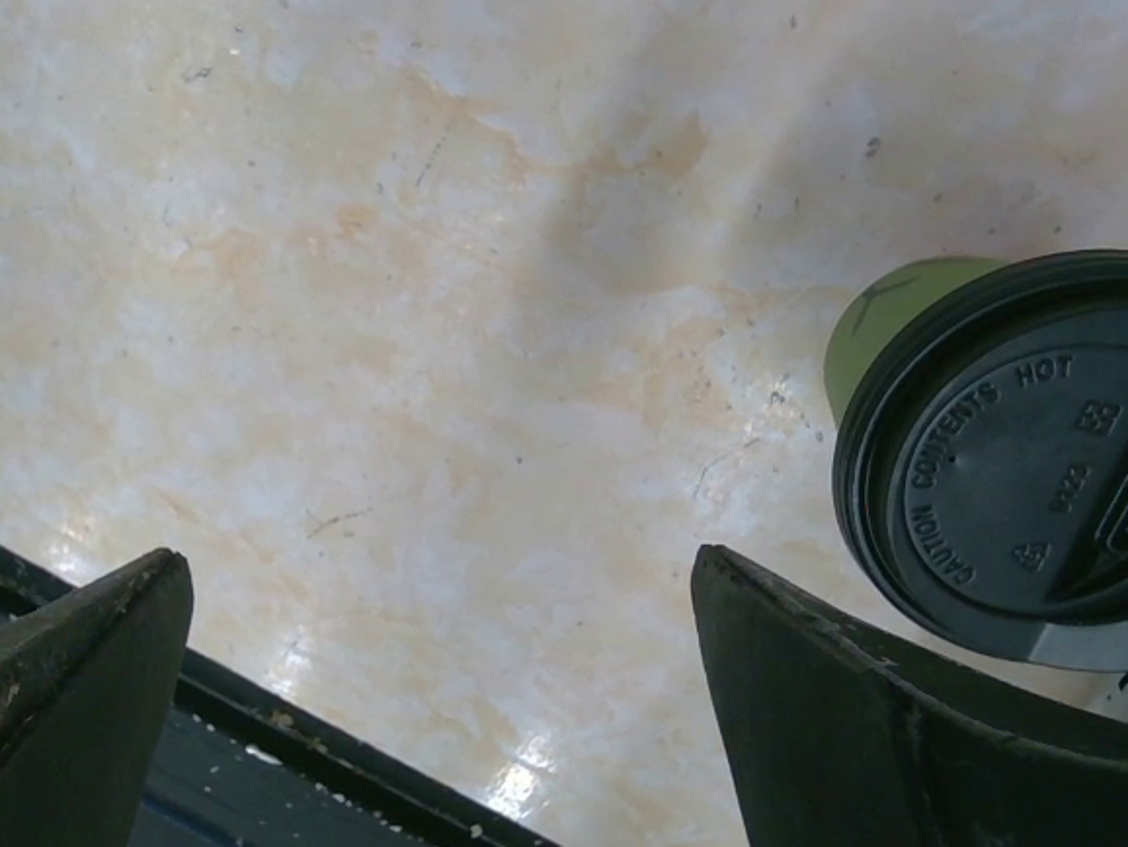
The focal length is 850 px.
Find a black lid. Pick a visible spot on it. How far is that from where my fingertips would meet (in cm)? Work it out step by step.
Where the fingertips would meet: pixel (440, 564), depth ~ 14.9 cm
Black lid: pixel (1062, 445), depth ~ 16.6 cm
Forward = object depth - fingertip depth = 16.6 - 14.9 = 1.7 cm
Right of the fingertips ~ 12.3 cm
Down from the fingertips ~ -2.1 cm
Total distance = sqrt(forward**2 + right**2 + down**2) = sqrt(1.7**2 + 12.3**2 + (-2.1)**2) = 12.6 cm
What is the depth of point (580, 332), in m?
0.29
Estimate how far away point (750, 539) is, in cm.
30.8
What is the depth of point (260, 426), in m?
0.34
